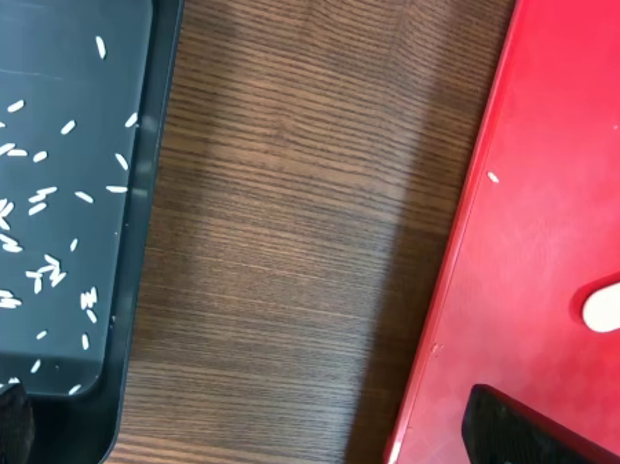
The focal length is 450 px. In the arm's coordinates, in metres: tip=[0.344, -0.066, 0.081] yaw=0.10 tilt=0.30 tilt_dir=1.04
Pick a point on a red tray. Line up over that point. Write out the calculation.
Red tray: pixel (579, 222)
Spot straight below the gripper: (210, 282)
Error right in the image ≈ 0.173 m
Error up in the image ≈ 0.022 m
Image right, in the arm's axes = (cos(yaw), sin(yaw)) = (cos(0.10), sin(0.10)) = (0.995, 0.100)
Image up, in the arm's axes = (-sin(yaw), cos(yaw)) = (-0.100, 0.995)
Move = error right × image right + error up × image up = 0.173 × (0.995, 0.100) + 0.022 × (-0.100, 0.995) = (0.170, 0.039) m
Goal = tip + move = (0.344, -0.066) + (0.170, 0.039) = (0.514, -0.027) m
Length of the move = √(0.170² + 0.039²) = 0.174 m
Lined up before moving (within 0.02 m)? 0.174 ≥ 0.02, so no
